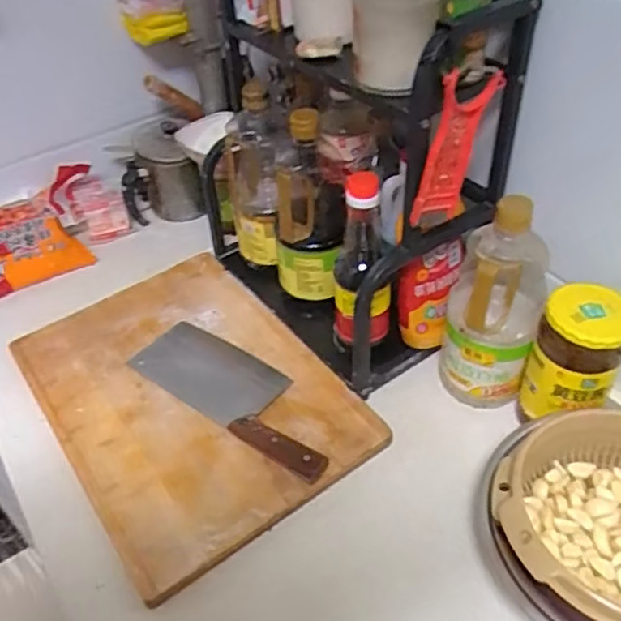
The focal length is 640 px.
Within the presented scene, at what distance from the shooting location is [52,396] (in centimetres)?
79.0

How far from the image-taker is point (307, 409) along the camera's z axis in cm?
75.1

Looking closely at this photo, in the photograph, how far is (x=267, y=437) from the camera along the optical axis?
702 millimetres

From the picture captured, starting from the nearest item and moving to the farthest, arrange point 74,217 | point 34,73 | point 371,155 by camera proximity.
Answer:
point 371,155 → point 34,73 → point 74,217

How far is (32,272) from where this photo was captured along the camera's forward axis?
38.14 inches

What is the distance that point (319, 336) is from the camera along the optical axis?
0.894 metres

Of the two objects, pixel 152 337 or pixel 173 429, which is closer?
pixel 173 429

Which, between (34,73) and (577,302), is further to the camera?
(34,73)

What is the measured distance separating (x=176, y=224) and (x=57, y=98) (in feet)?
0.862

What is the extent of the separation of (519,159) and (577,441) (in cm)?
30.0

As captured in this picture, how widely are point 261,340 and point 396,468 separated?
0.799 feet

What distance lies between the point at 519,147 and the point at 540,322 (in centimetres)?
18.7

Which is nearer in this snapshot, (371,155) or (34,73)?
(371,155)

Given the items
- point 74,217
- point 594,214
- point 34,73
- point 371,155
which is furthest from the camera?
point 74,217

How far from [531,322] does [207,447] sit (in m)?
0.385

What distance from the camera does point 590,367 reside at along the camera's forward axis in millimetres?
619

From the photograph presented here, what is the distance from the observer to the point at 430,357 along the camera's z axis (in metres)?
0.824

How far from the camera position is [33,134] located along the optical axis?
97.6 cm

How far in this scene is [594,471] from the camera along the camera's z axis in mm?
640

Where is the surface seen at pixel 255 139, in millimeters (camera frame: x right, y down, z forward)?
(-71, -222, 834)

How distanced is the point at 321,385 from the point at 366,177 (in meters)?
0.262

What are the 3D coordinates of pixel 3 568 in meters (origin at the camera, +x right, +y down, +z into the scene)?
(-0.713, 0.600, 1.491)

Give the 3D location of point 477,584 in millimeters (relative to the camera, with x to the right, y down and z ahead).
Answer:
(160, 262, 615)
